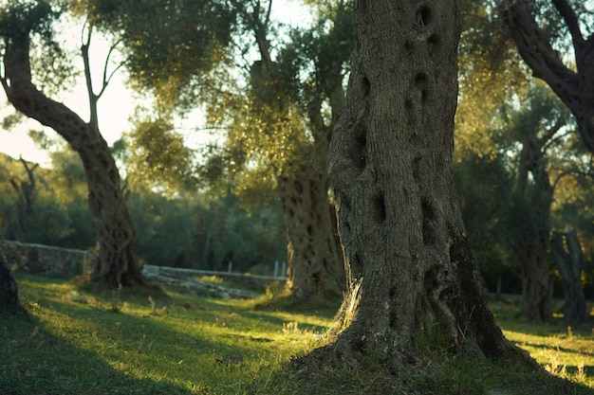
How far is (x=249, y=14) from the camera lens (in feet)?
55.3

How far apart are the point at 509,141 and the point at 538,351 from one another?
45.5 ft

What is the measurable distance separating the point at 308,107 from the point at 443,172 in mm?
9082

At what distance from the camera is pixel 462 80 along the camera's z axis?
17125mm

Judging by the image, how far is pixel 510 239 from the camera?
837 inches

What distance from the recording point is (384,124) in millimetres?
6832

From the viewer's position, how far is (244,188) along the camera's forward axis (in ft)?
76.6

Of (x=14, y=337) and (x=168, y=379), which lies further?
(x=14, y=337)

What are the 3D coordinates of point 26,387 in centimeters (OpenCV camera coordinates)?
(-214, 151, 527)

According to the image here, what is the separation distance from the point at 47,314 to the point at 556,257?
56.0 ft

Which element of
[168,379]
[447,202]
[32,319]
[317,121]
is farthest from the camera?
[317,121]

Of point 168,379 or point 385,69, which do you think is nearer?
point 168,379

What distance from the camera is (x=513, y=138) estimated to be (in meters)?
22.5

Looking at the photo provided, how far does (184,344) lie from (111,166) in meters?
10.3

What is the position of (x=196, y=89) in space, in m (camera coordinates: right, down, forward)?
(-2.88, -3.11, 19.20)

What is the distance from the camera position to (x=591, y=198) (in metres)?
27.8

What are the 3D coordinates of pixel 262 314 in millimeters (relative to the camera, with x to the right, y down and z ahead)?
(-832, 2805, 16031)

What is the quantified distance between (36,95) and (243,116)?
526 centimetres

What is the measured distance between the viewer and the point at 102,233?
18.0 m

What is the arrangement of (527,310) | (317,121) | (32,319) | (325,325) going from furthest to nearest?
(527,310) > (317,121) > (325,325) > (32,319)

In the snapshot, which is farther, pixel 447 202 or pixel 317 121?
pixel 317 121

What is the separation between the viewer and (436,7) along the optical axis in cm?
738

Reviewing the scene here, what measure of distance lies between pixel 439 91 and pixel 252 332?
544 centimetres
